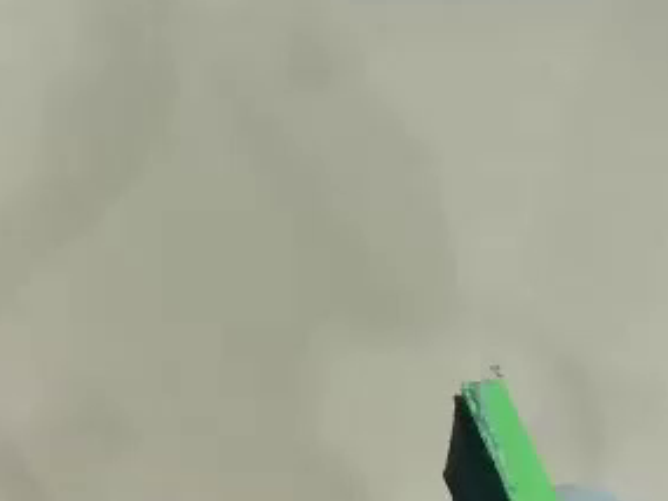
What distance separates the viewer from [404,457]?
0.242 m

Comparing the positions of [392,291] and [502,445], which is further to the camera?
[392,291]

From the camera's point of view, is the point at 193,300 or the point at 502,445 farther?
the point at 193,300

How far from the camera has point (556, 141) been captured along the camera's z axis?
24.6cm

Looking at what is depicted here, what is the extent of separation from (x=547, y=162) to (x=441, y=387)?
2.85 inches

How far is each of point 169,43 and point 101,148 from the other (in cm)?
3.8

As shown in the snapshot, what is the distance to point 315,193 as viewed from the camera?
0.801 feet

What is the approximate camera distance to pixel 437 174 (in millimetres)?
245

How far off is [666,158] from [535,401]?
8.3cm

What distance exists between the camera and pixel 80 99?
0.243 m

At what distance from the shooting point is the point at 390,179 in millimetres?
245

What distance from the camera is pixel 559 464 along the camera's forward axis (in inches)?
9.58

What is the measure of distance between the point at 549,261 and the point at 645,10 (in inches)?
3.34

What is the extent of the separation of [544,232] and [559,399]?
4.9 cm

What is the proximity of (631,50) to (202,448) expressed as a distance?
0.176m

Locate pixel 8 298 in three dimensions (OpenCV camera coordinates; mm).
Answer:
(-97, 15, 241)

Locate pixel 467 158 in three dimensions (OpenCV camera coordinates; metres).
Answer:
(0.039, -0.027, 0.246)

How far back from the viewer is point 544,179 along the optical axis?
24.6 cm

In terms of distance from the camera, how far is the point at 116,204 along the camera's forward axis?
0.796 feet

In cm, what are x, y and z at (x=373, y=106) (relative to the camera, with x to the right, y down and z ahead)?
(1.2, -4.2, 24.5)
